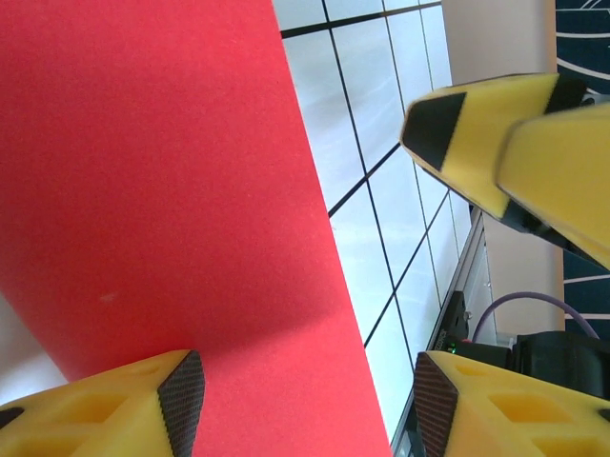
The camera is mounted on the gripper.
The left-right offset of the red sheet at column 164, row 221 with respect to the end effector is 3.2cm to the left.
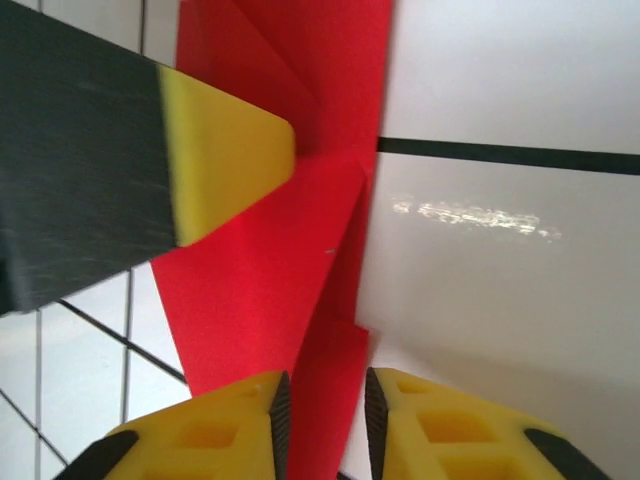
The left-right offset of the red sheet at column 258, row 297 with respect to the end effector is 2.3cm to the left.
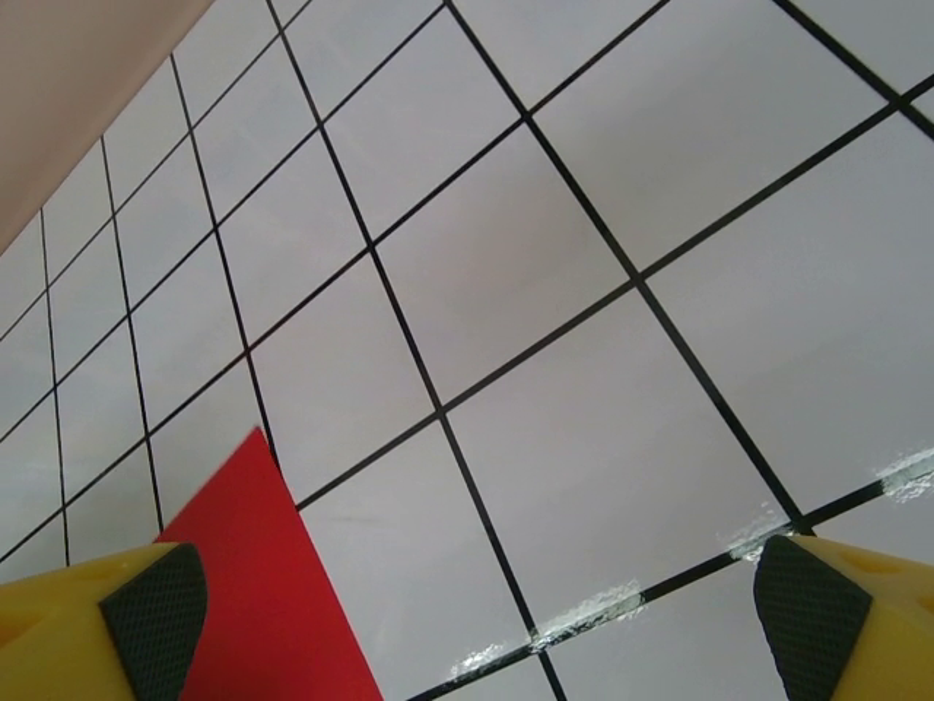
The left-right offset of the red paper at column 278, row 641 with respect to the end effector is 9.2cm to the left.
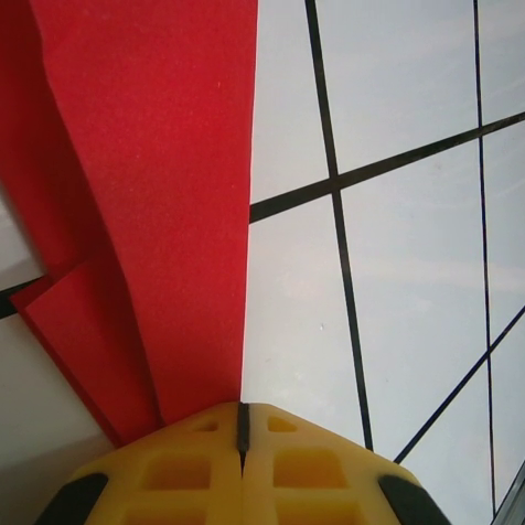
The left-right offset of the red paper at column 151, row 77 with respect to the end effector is 1.5cm to the left.
